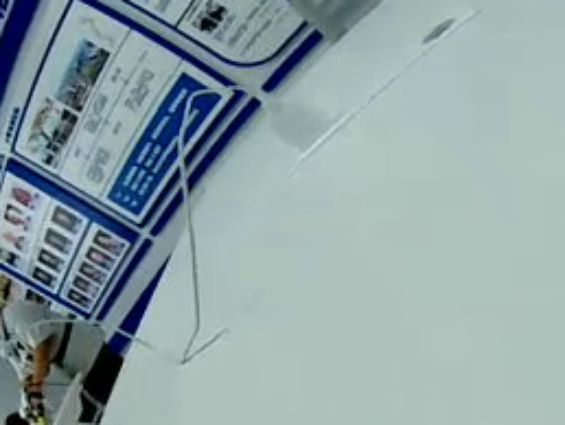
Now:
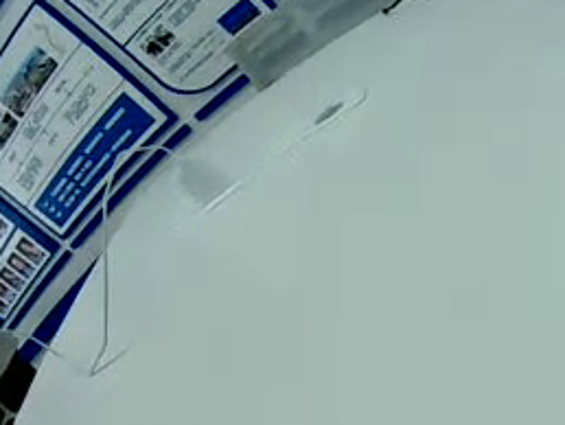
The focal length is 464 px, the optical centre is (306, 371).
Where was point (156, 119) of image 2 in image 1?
[222, 95]
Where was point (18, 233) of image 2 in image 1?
[94, 226]
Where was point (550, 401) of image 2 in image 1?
out of view
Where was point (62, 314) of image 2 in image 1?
[146, 303]
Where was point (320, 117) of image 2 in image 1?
[428, 37]
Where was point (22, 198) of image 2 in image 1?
[94, 191]
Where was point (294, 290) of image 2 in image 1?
[478, 220]
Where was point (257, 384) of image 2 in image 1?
[456, 363]
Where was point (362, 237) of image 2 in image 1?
out of view
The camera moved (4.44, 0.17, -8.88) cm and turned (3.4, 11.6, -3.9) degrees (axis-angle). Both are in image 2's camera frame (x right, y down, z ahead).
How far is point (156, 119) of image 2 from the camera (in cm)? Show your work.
In image 1: (222, 95)
Lens distortion: too large to triangulate
Depth by eye ≈ 202.0 cm
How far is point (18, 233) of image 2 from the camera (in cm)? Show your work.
In image 1: (94, 226)
Lens distortion: too large to triangulate
Depth by eye ≈ 252.5 cm
